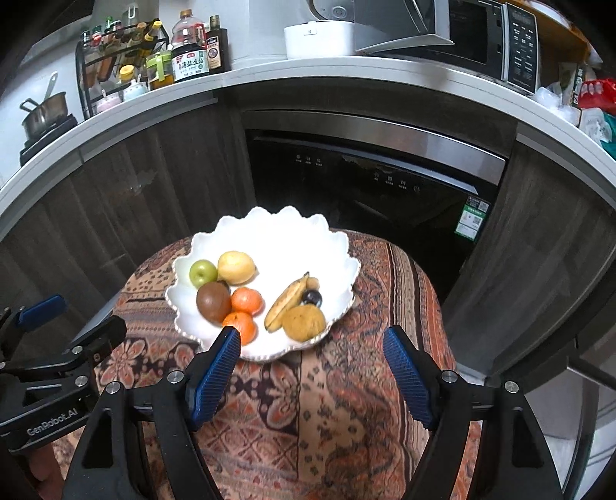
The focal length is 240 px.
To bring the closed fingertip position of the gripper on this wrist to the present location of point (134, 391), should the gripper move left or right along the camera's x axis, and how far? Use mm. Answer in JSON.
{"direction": "left", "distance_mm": 68}

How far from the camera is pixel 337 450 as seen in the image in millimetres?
208

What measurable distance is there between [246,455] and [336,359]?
173 mm

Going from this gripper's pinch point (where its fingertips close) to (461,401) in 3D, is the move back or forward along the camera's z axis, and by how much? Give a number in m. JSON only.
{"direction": "back", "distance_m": 0.073}

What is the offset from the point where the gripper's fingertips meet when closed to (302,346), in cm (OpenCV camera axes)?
(-1.2, 5.3, 12.1)

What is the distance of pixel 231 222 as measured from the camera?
1.346 ft

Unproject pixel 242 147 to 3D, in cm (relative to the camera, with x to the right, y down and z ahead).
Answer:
(-19.0, -32.3, 57.2)

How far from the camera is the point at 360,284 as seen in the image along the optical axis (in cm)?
38.1

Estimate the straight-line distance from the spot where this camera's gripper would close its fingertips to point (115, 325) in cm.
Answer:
12.6

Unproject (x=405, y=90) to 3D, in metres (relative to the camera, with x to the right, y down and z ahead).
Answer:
(0.152, -0.283, 0.284)

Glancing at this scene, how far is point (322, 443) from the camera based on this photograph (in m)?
0.216

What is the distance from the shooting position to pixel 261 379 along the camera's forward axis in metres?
0.277

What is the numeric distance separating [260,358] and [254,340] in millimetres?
79

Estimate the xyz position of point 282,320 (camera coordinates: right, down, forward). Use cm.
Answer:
(-3.9, 7.4, 30.9)

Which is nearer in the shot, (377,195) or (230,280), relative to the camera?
(230,280)

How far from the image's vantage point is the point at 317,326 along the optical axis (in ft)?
0.849

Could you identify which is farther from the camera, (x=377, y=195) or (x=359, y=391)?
(x=377, y=195)

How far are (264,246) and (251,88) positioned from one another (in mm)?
383

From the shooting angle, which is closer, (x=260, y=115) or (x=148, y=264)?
(x=148, y=264)

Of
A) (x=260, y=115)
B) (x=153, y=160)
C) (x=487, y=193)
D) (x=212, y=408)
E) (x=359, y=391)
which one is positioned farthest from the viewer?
(x=260, y=115)

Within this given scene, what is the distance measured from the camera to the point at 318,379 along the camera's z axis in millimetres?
276

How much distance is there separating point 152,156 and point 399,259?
0.561 metres

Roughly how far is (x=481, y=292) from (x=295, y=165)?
1.726 feet

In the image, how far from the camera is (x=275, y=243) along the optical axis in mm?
418

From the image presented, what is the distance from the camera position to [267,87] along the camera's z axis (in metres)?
0.410

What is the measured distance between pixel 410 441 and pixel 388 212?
418mm

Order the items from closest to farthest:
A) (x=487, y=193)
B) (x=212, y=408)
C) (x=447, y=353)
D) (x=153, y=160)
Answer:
(x=212, y=408) → (x=447, y=353) → (x=487, y=193) → (x=153, y=160)
